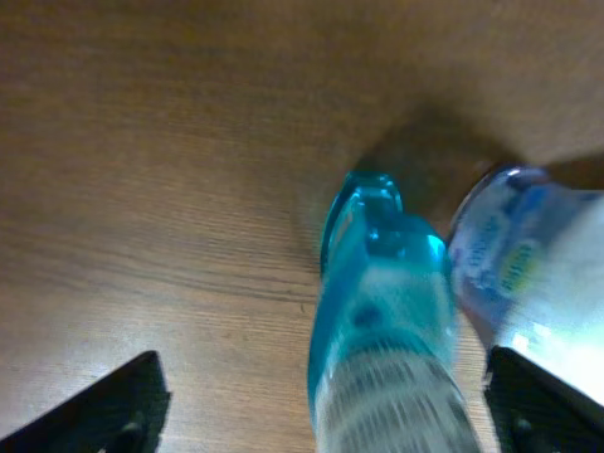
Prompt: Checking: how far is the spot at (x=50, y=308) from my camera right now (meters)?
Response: It's about 0.265 meters away.

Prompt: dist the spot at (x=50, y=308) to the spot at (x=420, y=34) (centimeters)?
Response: I get 27.1 centimeters.

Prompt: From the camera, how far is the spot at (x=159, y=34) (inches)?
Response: Around 8.5 inches.

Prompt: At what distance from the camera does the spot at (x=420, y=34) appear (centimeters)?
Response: Depth: 20.3 centimeters.

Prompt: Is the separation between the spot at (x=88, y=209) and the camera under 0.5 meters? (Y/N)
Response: Y

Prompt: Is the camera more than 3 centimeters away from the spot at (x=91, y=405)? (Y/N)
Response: Y

